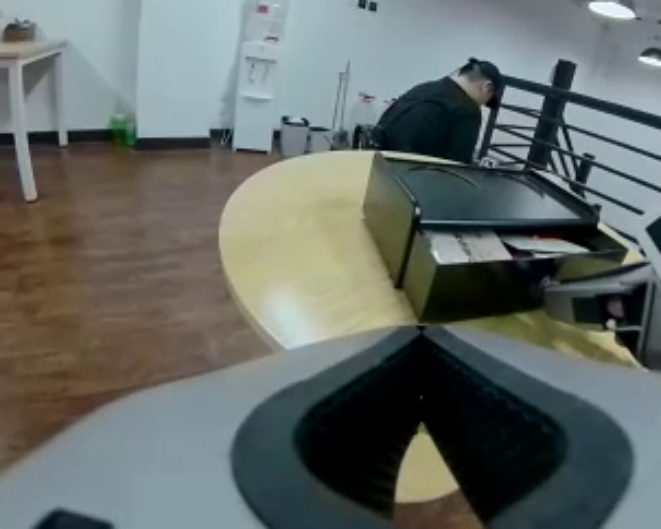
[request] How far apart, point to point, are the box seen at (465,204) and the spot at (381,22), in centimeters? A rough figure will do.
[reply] 310 centimeters
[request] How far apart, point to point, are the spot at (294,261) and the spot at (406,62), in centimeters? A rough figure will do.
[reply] 330 centimeters
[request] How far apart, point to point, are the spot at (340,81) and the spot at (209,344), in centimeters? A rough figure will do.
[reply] 255 centimeters
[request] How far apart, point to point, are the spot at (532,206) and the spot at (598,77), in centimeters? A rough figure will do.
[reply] 623 centimeters
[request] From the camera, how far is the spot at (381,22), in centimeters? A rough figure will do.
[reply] 250 centimeters
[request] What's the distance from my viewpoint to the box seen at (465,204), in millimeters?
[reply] 295 millimeters
